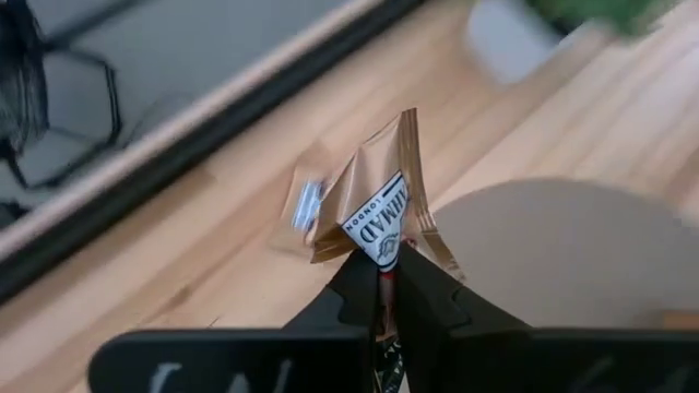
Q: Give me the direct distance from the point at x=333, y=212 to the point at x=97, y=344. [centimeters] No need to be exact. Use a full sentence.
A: Going straight from the point at x=333, y=212 to the point at x=97, y=344 covers 21 cm.
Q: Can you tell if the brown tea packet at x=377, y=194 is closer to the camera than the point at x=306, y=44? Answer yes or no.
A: yes
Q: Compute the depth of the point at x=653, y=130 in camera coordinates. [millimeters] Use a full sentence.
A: The estimated depth of the point at x=653, y=130 from the camera is 294 mm.
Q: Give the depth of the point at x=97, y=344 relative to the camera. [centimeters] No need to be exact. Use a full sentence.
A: The distance between the lens and the point at x=97, y=344 is 22 cm.
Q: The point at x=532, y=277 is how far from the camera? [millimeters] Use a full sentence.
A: From where the picture was taken, the point at x=532, y=277 is about 252 mm away.
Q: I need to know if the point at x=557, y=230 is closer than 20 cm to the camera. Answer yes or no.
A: no
